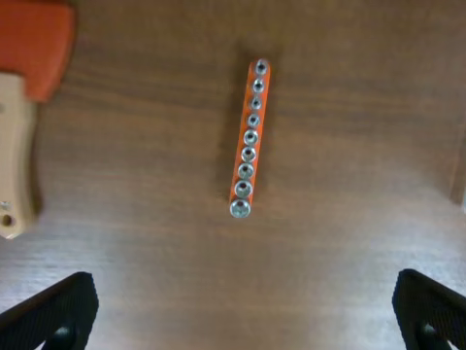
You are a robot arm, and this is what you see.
**What lateral offset separates the beige handle at (1, 107) from the gripper's fingertips?**
178 mm to the left

**What lateral offset separates the orange scraper at (4, 38) from the gripper's fingertips?**
172 mm to the left

**What lateral offset separates the orange socket rail at (258, 81) from the gripper's fingertips?**
8 mm to the right

**If the hand keeps moving straight where it points, how far until the fingertips are level with the beige handle at (1, 107)?**
153 mm

**Would moving the gripper 300 mm in its pointing direction leave it still before the orange socket rail at (258, 81)?**
Nope

**Does the TCP fall short of the orange scraper at (4, 38) after 400 mm along its heading?**
Nope

**Up or down in my own frame, to aim at the beige handle at (1, 107)?**
Up

